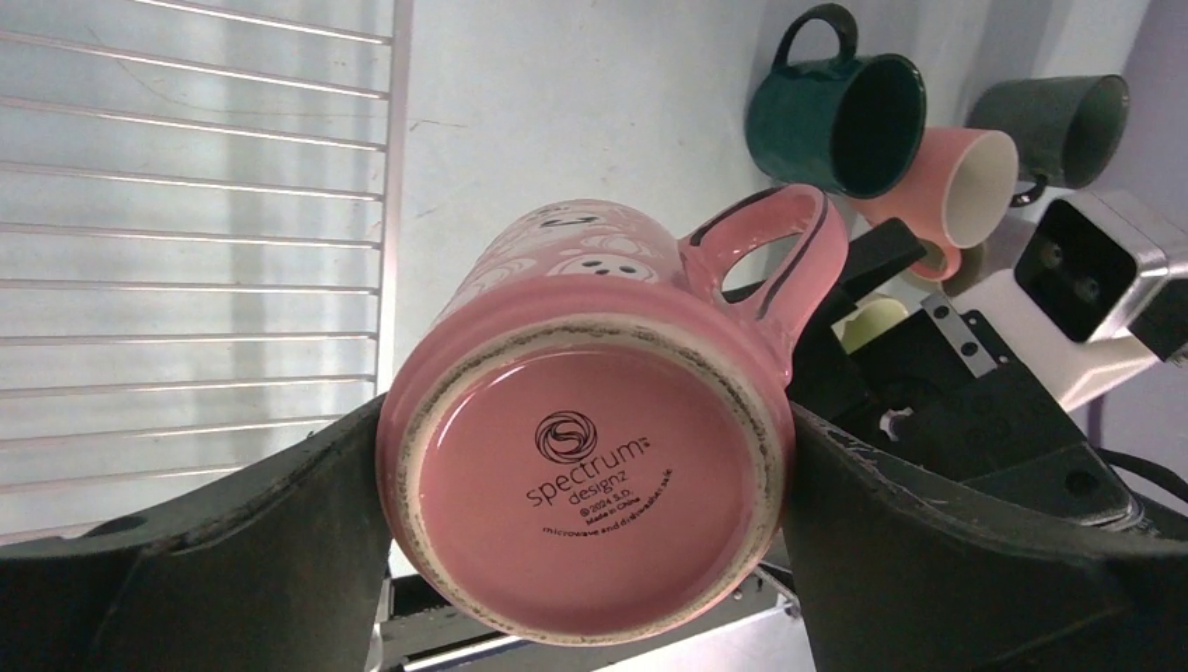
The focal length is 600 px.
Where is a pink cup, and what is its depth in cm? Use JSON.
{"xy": [583, 454], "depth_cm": 11.4}
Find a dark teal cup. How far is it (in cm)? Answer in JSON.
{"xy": [867, 132], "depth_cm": 42.4}
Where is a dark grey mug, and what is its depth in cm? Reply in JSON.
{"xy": [1062, 112], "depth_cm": 47.6}
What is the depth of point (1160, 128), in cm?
64.5
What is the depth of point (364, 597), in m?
0.112
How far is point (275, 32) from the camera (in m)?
0.286
